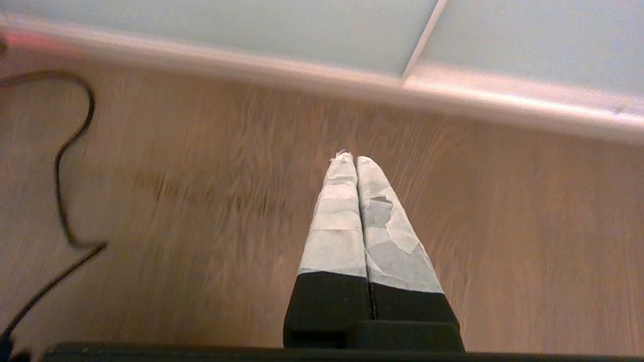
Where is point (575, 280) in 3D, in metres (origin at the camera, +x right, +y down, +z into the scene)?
(0.523, 0.200, 0.663)

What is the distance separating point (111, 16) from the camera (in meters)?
0.64

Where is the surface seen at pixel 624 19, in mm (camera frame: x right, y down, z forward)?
(423, -232, 450)

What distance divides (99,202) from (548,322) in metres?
0.95

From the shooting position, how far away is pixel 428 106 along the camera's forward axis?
28.45 inches

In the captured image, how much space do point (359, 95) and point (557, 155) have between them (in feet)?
1.53

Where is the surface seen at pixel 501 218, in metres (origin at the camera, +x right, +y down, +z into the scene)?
(0.381, 0.074, 0.686)

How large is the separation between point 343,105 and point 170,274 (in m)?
0.51

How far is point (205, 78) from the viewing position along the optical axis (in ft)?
2.40

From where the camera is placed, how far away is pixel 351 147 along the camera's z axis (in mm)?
701

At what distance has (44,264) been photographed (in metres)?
0.64

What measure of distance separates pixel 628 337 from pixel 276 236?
0.73 m

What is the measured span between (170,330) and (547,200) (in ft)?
2.71

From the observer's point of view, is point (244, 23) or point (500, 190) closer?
point (244, 23)

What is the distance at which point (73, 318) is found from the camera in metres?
0.62

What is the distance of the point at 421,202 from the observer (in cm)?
68.7

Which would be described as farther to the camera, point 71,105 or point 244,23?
point 71,105

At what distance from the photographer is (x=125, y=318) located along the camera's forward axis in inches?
24.50

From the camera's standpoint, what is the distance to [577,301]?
65.3 cm

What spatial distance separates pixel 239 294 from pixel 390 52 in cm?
54.2
